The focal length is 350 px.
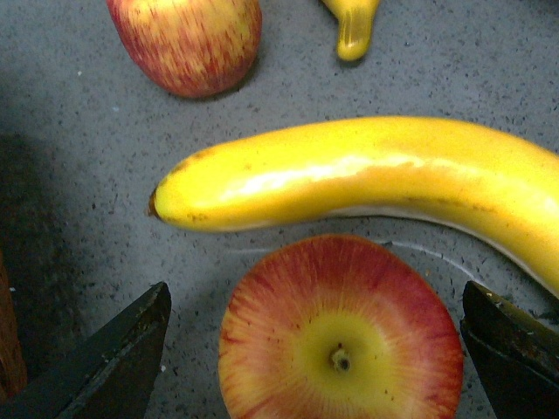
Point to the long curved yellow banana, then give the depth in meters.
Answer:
[367, 170], 0.128 meters

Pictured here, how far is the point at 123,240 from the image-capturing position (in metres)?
0.165

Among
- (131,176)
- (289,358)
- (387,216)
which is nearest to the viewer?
(289,358)

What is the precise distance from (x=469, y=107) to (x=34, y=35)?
268 millimetres

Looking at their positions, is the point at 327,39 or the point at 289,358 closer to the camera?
the point at 289,358

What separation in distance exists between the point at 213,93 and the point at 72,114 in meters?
0.084

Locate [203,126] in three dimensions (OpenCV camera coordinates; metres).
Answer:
(-0.041, -0.047, 0.185)

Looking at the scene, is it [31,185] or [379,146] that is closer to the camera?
[379,146]

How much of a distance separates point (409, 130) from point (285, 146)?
47 millimetres

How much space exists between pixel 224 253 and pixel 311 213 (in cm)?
4.6

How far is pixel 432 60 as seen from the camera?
0.623ft

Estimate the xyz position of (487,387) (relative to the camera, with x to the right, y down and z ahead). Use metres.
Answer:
(0.052, 0.043, 0.087)

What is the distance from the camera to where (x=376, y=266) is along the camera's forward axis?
0.092 meters

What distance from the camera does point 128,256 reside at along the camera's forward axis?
0.162 metres

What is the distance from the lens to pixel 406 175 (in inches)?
5.02

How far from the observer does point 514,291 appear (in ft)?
0.466

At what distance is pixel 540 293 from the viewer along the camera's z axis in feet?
0.463

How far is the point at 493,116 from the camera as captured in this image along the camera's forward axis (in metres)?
0.174
